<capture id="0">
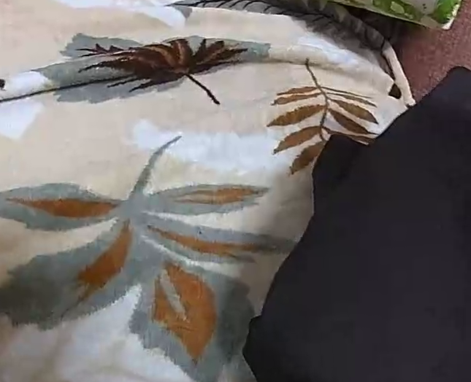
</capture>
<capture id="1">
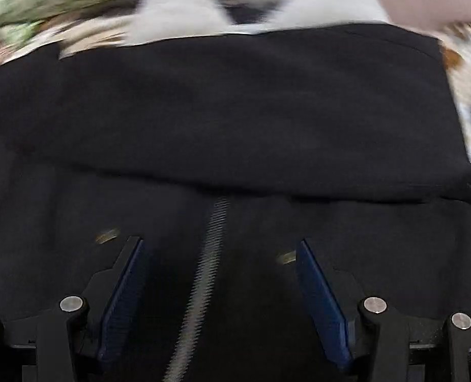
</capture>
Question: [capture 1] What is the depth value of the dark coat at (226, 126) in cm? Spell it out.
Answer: Twenty-one centimetres

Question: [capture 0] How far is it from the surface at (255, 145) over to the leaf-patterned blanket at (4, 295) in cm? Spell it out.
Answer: Eighteen centimetres

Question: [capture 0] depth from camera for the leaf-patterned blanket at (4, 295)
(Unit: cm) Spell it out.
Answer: Seventeen centimetres

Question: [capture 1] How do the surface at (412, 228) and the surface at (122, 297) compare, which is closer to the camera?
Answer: The surface at (122, 297)

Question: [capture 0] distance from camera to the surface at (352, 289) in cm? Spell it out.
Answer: Seventeen centimetres

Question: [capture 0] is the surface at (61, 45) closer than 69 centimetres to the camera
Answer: Yes

